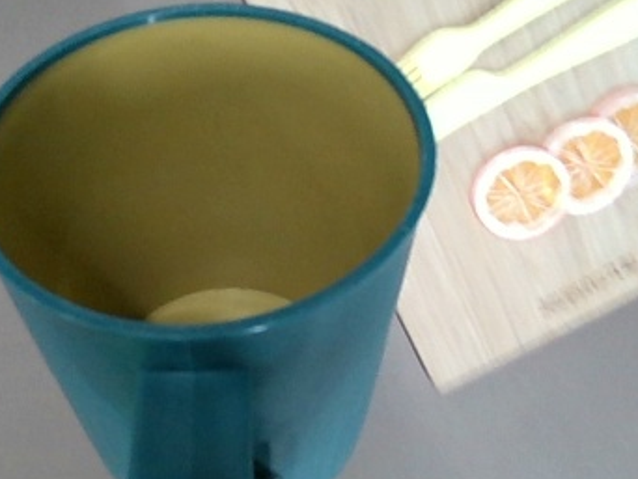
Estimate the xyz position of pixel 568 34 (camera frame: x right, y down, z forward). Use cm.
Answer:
(14.2, -11.7, 43.3)

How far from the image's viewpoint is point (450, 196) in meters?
0.458

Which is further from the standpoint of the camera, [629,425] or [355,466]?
[629,425]

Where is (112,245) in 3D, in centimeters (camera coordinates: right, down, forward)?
(-5.1, 0.1, 17.6)

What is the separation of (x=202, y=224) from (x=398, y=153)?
6.5 cm

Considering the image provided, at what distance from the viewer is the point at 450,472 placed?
0.549 metres

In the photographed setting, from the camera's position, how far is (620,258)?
0.500 metres

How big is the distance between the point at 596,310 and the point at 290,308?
451 mm

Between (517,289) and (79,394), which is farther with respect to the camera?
(517,289)

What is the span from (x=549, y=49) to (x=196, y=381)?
381 millimetres

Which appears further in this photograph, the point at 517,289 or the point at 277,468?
the point at 517,289

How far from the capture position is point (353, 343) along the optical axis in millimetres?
126

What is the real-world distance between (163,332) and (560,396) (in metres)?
0.495

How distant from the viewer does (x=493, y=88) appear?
435 mm

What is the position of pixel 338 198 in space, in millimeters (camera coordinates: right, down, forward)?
(4, -9, 165)

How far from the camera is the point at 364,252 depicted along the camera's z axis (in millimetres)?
166

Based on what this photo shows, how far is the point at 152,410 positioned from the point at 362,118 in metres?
0.072

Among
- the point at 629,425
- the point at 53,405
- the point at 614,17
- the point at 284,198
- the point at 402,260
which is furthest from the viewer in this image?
the point at 629,425

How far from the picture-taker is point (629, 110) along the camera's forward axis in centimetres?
45.7

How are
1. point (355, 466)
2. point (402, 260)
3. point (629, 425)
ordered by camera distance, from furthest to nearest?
point (629, 425)
point (355, 466)
point (402, 260)

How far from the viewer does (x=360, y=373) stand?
0.140 m

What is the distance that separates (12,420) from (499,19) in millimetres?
395

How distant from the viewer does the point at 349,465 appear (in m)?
0.529
